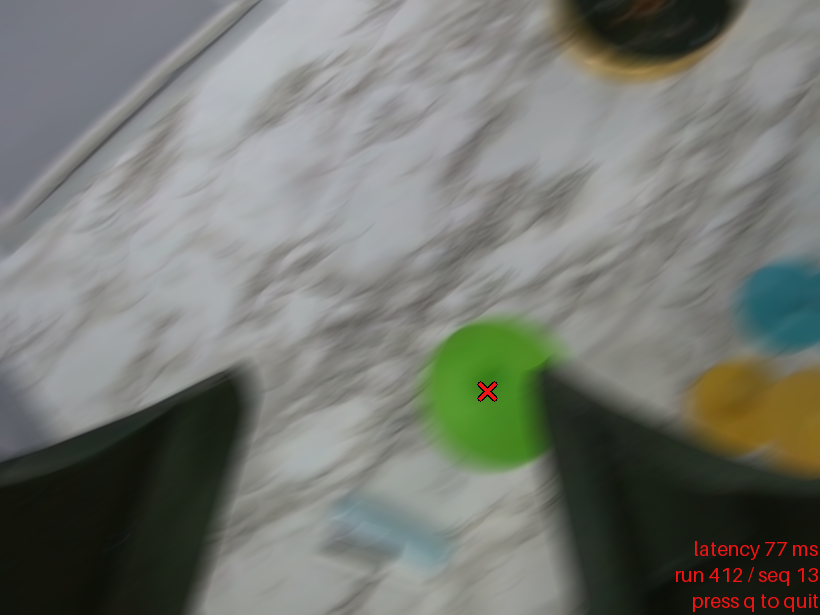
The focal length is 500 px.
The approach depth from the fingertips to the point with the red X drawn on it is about 6.1cm.
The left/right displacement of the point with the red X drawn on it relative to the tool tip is 4.7cm right.
